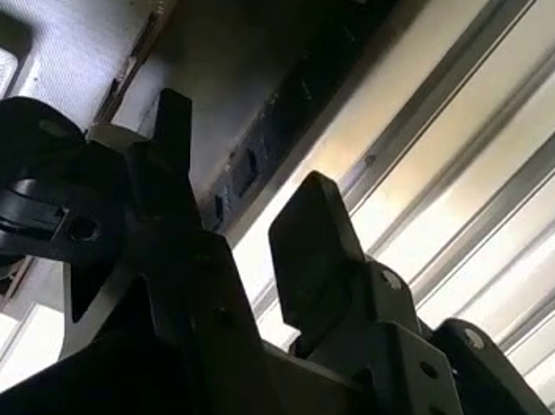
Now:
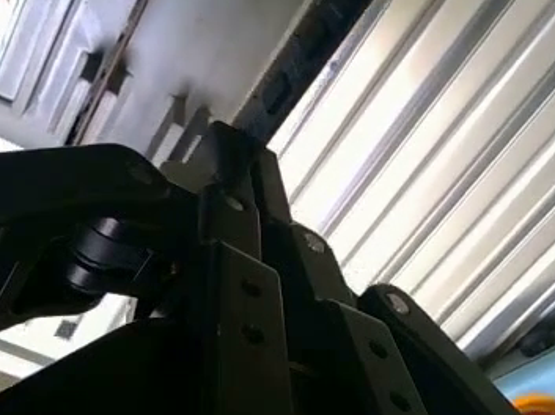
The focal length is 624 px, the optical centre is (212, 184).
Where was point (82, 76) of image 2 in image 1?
hidden
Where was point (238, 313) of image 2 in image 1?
on the gripper
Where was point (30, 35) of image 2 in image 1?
out of view
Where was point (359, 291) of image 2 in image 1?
out of view
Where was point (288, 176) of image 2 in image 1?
hidden
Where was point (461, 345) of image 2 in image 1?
out of view
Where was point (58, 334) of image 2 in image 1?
out of view
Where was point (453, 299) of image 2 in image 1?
out of view
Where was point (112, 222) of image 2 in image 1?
on the gripper
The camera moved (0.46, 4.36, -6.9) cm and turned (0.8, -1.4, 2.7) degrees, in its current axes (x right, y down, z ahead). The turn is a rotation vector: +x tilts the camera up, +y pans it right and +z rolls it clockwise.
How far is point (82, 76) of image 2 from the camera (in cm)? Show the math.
In image 1: hidden, so can't triangulate
Estimated depth ~ 22.9 cm
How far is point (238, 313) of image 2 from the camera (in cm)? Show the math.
In image 1: it moves with the camera, so can't triangulate
Estimated depth ~ 8.3 cm
